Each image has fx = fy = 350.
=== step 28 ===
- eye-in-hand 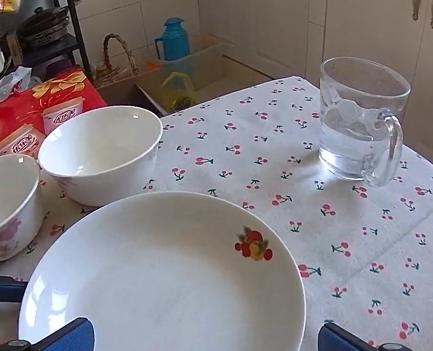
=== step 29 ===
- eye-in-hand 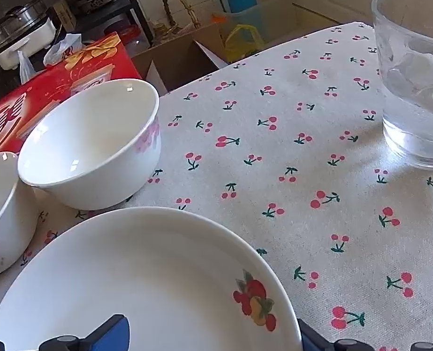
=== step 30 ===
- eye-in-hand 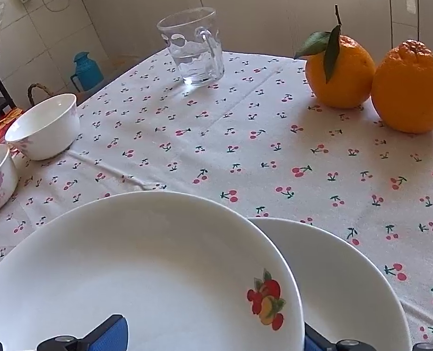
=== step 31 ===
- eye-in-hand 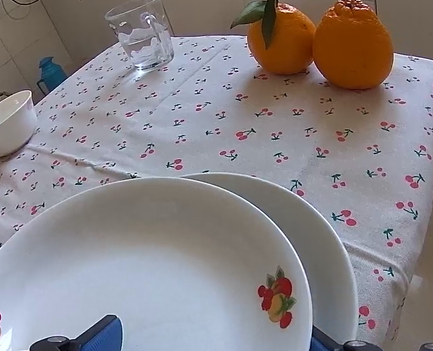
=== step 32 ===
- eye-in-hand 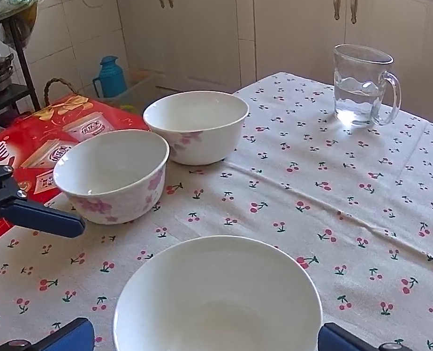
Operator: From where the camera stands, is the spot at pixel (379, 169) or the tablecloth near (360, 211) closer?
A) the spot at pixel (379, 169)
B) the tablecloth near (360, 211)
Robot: B
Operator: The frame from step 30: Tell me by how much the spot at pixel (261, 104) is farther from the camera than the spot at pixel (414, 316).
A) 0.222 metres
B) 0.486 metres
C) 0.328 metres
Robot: A
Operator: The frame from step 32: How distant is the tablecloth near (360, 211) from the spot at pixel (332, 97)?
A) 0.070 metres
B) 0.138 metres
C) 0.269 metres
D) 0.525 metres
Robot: C
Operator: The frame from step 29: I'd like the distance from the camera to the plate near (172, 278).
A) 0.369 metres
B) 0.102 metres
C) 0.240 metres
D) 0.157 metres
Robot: D
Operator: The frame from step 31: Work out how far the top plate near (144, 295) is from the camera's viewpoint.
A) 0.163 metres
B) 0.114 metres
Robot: A
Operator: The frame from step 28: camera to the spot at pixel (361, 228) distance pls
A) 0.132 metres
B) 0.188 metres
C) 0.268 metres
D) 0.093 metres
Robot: C
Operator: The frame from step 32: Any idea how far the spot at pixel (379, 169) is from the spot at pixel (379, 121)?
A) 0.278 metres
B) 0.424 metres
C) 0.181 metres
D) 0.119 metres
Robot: D
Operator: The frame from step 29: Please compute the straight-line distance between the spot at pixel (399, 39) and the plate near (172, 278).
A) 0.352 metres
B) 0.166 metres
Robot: B
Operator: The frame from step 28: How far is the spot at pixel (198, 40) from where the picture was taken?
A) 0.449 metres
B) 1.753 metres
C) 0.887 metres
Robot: B
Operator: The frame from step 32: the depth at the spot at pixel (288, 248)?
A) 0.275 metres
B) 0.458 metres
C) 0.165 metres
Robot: A
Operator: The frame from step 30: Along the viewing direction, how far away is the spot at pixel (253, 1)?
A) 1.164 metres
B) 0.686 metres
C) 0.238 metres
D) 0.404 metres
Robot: A
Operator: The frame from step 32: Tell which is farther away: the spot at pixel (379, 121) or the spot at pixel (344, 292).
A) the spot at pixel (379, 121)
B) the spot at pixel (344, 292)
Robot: A
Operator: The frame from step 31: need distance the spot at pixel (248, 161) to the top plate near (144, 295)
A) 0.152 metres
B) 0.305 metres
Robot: A
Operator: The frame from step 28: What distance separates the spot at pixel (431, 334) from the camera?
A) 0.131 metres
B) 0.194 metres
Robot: B
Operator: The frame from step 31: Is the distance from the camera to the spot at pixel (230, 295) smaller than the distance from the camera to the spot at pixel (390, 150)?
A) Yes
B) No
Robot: A
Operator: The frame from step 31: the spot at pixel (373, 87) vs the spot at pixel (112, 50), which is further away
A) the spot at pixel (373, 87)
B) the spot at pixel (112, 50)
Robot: B
